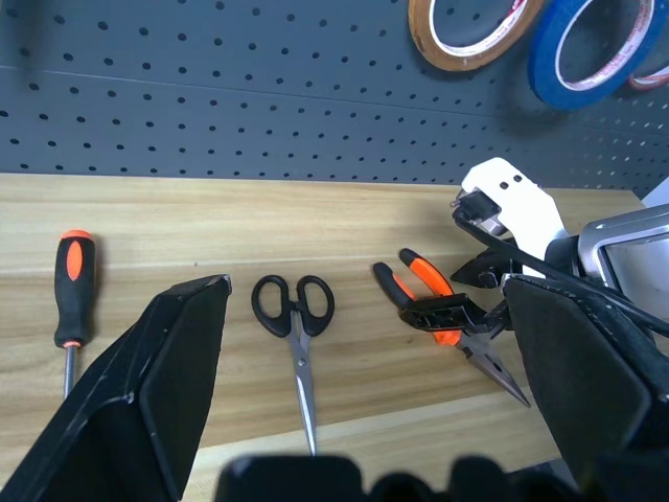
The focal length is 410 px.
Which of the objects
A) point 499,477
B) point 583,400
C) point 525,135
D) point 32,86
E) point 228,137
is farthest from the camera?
point 525,135

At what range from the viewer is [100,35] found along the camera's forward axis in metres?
0.289

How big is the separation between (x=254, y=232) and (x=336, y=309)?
0.105m

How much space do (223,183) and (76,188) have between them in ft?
0.417

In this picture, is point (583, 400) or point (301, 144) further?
point (301, 144)

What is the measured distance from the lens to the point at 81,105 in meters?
0.329

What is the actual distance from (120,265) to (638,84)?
546mm

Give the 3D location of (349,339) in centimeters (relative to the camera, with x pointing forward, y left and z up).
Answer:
(34.8, -1.0, -7.1)

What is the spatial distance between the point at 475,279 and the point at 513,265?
57 mm

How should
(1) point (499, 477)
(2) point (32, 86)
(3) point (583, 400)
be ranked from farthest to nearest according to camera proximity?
(2) point (32, 86) > (3) point (583, 400) > (1) point (499, 477)

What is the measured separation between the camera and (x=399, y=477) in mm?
55

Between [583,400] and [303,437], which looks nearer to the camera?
[583,400]

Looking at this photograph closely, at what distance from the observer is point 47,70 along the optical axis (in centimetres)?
29.9

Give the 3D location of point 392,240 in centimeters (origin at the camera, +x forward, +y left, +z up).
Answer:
(42.8, -5.7, 1.5)

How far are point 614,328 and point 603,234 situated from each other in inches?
7.40

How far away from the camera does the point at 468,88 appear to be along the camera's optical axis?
1.318ft

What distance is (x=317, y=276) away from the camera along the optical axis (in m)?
0.370

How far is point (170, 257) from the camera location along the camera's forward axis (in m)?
0.348

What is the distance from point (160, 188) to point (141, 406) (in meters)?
0.362

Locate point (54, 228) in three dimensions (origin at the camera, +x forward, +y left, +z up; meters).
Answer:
(0.333, 0.230, 0.021)

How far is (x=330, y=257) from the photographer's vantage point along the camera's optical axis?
0.396 meters

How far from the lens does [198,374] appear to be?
0.081 metres
